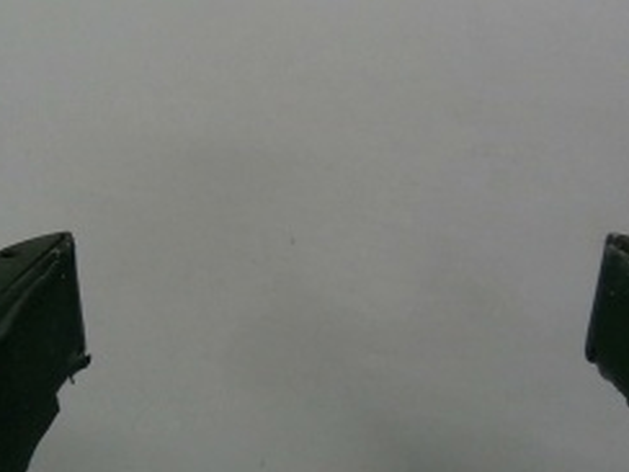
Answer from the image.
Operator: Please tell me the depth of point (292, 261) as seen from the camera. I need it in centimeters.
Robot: 16.5
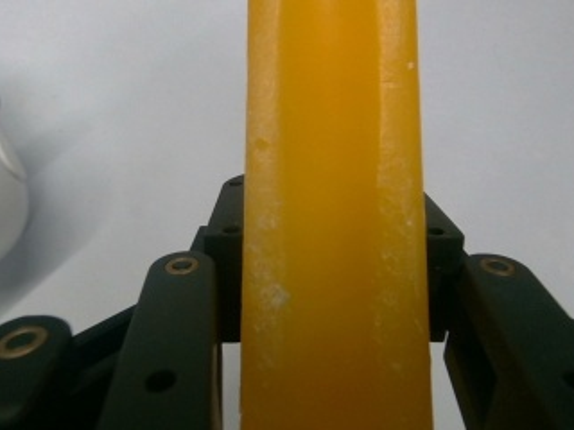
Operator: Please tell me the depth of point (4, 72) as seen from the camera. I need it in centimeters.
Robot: 22.8
